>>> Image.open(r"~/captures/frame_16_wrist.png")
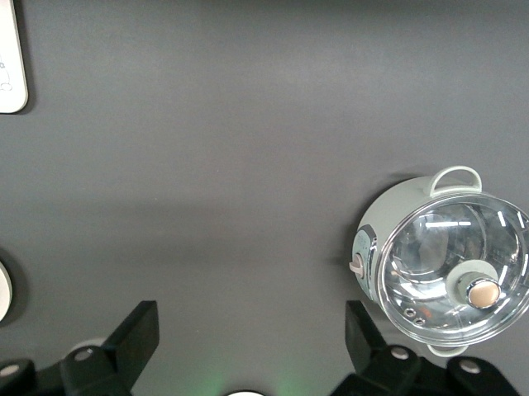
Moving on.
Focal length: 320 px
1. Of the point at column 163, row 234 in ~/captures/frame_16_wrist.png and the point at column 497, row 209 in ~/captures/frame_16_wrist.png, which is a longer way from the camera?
point at column 163, row 234 in ~/captures/frame_16_wrist.png
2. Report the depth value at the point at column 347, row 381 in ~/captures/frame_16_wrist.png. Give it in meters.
0.087
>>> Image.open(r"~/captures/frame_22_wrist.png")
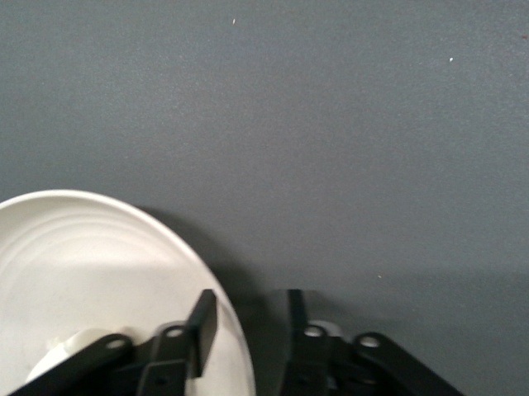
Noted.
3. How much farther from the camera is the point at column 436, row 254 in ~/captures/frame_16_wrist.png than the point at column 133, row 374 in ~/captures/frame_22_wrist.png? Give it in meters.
0.450
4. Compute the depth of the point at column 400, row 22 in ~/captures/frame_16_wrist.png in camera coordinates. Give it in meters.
0.499
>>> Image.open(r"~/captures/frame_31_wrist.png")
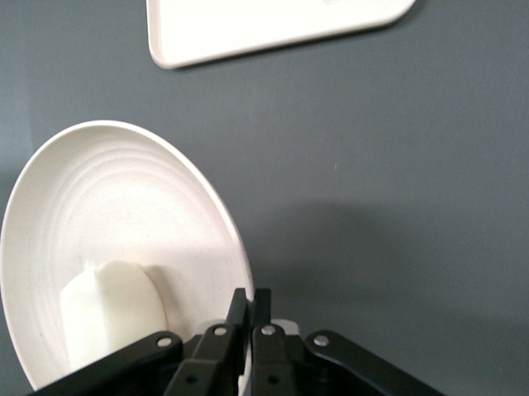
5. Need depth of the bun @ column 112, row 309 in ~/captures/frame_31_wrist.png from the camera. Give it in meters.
0.182
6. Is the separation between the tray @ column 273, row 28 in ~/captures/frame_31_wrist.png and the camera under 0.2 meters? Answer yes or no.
No.
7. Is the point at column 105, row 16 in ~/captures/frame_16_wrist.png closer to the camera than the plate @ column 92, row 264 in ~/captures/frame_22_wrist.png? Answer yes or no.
No.
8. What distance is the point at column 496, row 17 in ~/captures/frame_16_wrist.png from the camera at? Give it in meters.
0.496
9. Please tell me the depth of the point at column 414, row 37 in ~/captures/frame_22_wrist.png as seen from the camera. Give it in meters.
0.154
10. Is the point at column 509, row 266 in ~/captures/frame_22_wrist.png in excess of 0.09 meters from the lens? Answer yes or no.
Yes.
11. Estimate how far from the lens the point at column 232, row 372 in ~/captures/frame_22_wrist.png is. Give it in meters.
0.163
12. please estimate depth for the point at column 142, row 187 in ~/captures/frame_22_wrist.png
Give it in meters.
0.181
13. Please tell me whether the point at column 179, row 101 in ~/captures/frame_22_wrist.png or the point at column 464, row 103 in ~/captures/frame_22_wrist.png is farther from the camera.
point at column 179, row 101 in ~/captures/frame_22_wrist.png
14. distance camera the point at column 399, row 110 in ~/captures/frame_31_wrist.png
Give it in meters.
0.297
